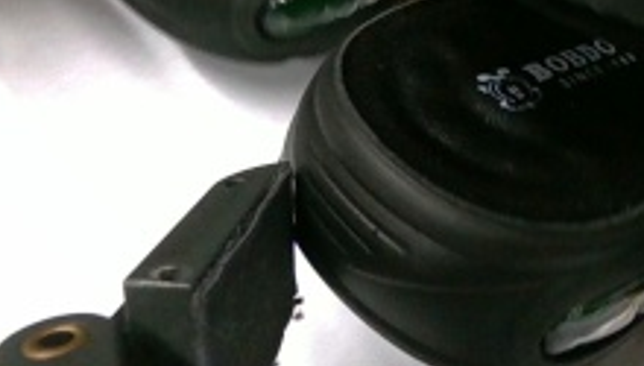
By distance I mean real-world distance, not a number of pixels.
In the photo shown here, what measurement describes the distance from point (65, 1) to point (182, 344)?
0.564ft

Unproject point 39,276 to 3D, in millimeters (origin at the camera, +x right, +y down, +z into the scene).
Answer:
(-62, 21, 157)

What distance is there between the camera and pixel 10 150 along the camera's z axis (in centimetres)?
17.9

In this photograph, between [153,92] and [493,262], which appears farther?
[153,92]

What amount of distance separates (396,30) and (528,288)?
0.04 meters

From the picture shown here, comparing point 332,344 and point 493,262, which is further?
point 332,344

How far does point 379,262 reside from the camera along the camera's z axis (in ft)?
0.27

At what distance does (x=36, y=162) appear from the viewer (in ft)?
0.58

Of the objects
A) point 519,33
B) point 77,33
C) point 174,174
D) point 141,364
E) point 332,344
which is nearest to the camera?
point 141,364

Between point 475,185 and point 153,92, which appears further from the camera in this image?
point 153,92

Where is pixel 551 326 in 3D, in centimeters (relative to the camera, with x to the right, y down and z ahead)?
(3.0, 1.9, 8.0)

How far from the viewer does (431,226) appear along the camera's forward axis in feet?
0.25

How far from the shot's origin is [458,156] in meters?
0.08

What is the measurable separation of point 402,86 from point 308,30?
65mm

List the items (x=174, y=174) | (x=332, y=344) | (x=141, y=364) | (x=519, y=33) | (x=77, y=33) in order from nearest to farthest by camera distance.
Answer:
(x=141, y=364) < (x=519, y=33) < (x=332, y=344) < (x=174, y=174) < (x=77, y=33)

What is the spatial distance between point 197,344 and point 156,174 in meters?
0.11

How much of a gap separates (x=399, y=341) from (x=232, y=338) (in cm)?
2.4

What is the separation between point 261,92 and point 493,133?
105 mm

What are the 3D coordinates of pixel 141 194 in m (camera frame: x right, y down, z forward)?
(-0.043, 0.003, 0.166)

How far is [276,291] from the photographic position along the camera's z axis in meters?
0.09

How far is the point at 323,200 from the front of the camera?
0.09m

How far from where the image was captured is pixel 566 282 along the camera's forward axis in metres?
0.08

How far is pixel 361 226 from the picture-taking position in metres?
0.08
